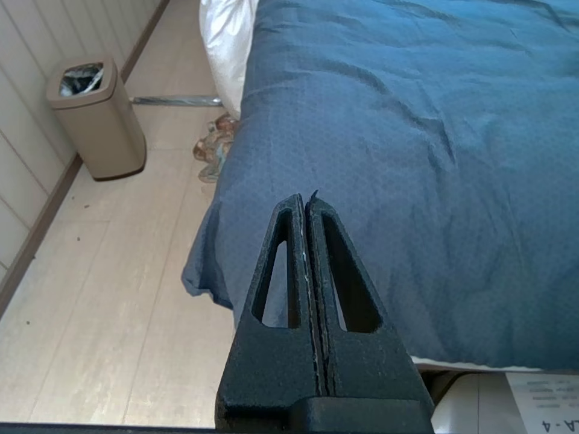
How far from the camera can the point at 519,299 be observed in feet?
1.30

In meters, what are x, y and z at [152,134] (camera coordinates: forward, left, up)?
(1.356, 0.485, 0.291)

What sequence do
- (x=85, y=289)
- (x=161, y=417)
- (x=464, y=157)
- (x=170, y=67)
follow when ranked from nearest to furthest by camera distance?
(x=464, y=157) → (x=161, y=417) → (x=85, y=289) → (x=170, y=67)

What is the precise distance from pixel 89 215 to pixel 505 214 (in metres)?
1.14

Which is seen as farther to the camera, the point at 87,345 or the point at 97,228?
the point at 97,228

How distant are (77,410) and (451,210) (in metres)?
0.91

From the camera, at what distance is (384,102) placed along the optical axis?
41.3cm

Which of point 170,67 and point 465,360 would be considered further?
point 170,67

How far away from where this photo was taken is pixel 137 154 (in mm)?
1235

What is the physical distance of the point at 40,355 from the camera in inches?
36.34

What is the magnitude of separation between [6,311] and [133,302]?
1.159 feet

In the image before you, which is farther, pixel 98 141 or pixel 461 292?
pixel 98 141

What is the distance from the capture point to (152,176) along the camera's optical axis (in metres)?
1.25

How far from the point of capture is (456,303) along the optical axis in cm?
41.0

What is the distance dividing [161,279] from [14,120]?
607 millimetres

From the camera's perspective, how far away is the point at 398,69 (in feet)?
1.48

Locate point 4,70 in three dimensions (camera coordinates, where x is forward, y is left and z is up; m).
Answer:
(0.989, 0.755, 0.390)

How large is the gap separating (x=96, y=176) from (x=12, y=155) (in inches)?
9.92

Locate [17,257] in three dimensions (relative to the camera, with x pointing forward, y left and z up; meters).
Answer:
(1.058, 0.771, -0.114)

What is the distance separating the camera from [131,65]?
1.66 meters

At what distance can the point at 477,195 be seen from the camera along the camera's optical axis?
1.185 ft

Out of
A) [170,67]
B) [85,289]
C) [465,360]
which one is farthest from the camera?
[170,67]

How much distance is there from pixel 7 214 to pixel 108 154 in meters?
0.33
